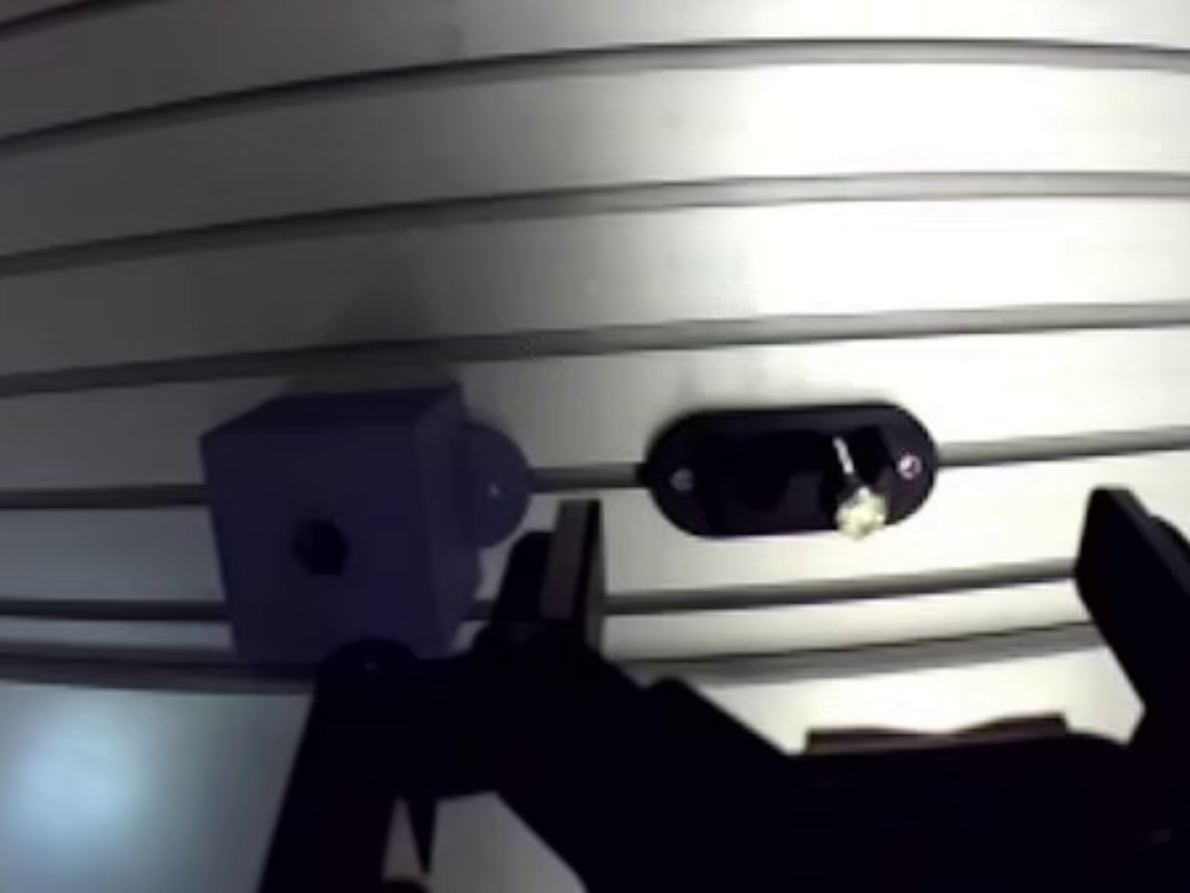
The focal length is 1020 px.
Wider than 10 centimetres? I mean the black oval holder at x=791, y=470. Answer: no
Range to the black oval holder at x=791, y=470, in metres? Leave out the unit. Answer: 0.350
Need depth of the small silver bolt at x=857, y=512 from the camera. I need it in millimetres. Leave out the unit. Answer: 321
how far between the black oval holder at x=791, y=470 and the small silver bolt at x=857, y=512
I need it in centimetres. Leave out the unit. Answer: 3.6
